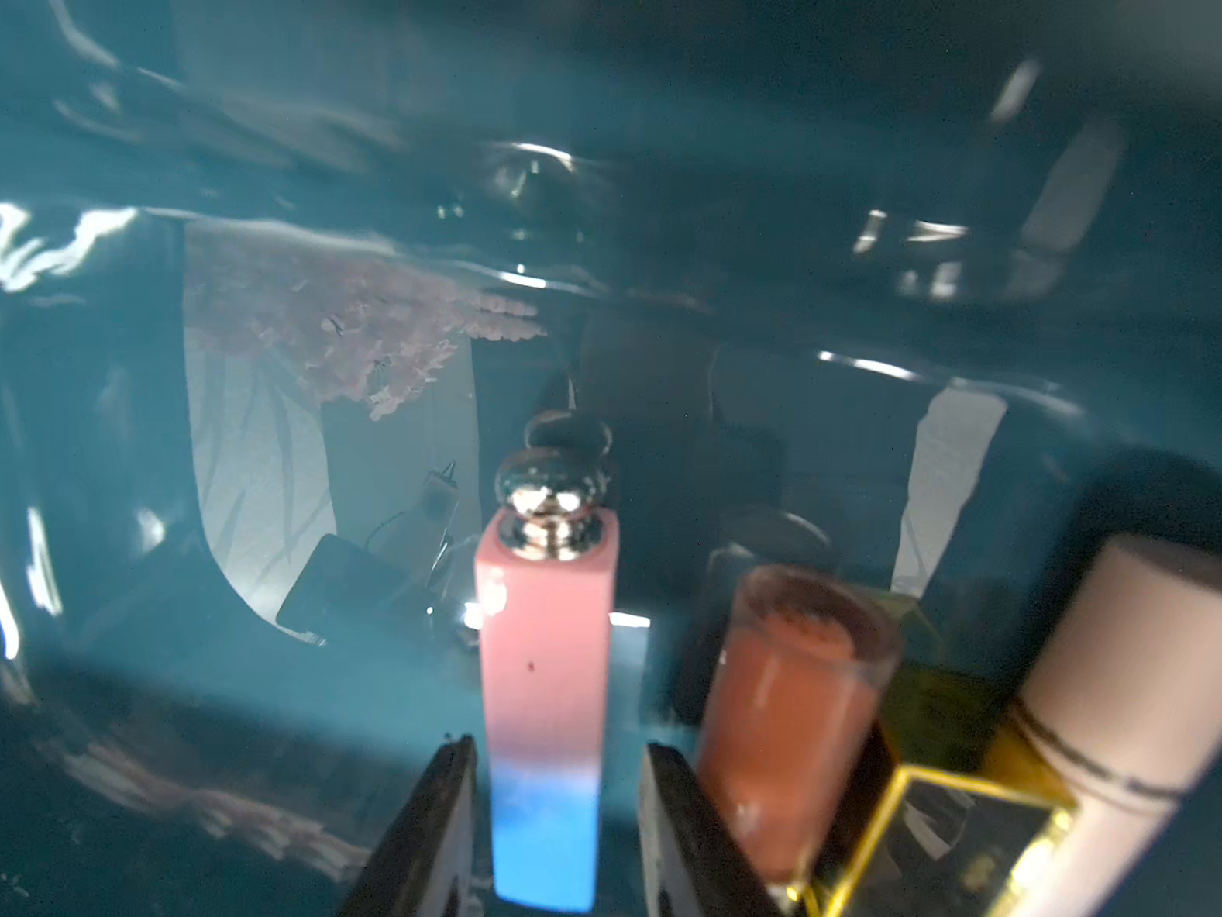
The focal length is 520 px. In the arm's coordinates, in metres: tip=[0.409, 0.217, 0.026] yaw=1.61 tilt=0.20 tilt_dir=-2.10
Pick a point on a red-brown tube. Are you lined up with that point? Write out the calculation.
Red-brown tube: at (793, 708)
Spot straight below the gripper: (556, 767)
Offset right in the picture ≈ 0.036 m
Offset up in the picture ≈ 0.025 m
Picture right, in the arm's axes = (cos(yaw), sin(yaw)) = (cos(1.61), sin(1.61)) = (-0.039, 0.999)
Picture up, in the arm's axes = (-sin(yaw), cos(yaw)) = (-0.999, -0.039)
Move = offset right × picture right + offset up × picture up = 0.036 × (-0.039, 0.999) + 0.025 × (-0.999, -0.039) = (-0.026, 0.035) m
Target = tip + move = (0.409, 0.217) + (-0.026, 0.035) = (0.383, 0.252) m
Distance to move = √((-0.026)² + 0.035²) = 0.044 m
Lined up (within 0.02 m)? 0.044 ≥ 0.02, so no
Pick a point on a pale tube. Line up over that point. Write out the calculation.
Pale tube: at (1147, 684)
Spot straight below the gripper: (556, 767)
Offset right in the picture ≈ 0.077 m
Offset up in the picture ≈ 0.034 m
Picture right, in the arm's axes = (cos(yaw), sin(yaw)) = (cos(1.61), sin(1.61)) = (-0.039, 0.999)
Picture up, in the arm's axes = (-sin(yaw), cos(yaw)) = (-0.999, -0.039)
Move = offset right × picture right + offset up × picture up = 0.077 × (-0.039, 0.999) + 0.034 × (-0.999, -0.039) = (-0.037, 0.076) m
Target = tip + move = (0.409, 0.217) + (-0.037, 0.076) = (0.372, 0.293) m
Distance to move = √((-0.037)² + 0.076²) = 0.085 m
Lined up before the move (within 0.02 m)? 0.085 ≥ 0.02, so no
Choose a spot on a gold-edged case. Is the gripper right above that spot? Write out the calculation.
Gold-edged case: at (954, 820)
Spot straight below the gripper: (556, 767)
Offset right in the picture ≈ 0.059 m
Offset up in the picture ≈ 0.012 m, ignoring height (the point only appears below the landing spot because of the viewpoint)
Picture right, in the arm's axes = (cos(yaw), sin(yaw)) = (cos(1.61), sin(1.61)) = (-0.039, 0.999)
Picture up, in the arm's axes = (-sin(yaw), cos(yaw)) = (-0.999, -0.039)
Move = offset right × picture right + offset up × picture up = 0.059 × (-0.039, 0.999) + 0.012 × (-0.999, -0.039) = (-0.014, 0.058) m
Target = tip + move = (0.409, 0.217) + (-0.014, 0.058) = (0.395, 0.275) m
Distance to move = √((-0.014)² + 0.058²) = 0.060 m
Lined up (within 0.02 m)? 0.060 ≥ 0.02, so no
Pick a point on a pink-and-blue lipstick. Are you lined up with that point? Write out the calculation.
Pink-and-blue lipstick: at (545, 692)
Spot straight below the gripper: (556, 767)
Offset right in the picture ≈ 0.000 m
Offset up in the picture ≈ 0.023 m
Picture right, in the arm's axes = (cos(yaw), sin(yaw)) = (cos(1.61), sin(1.61)) = (-0.039, 0.999)
Picture up, in the arm's axes = (-sin(yaw), cos(yaw)) = (-0.999, -0.039)
Move = offset right × picture right + offset up × picture up = 0.000 × (-0.039, 0.999) + 0.023 × (-0.999, -0.039) = (-0.023, -0.001) m
Target = tip + move = (0.409, 0.217) + (-0.023, -0.001) = (0.386, 0.216) m
Distance to move = √((-0.023)² + (-0.001)²) = 0.023 m
Lined up (within 0.02 m)? 0.023 ≥ 0.02, so no
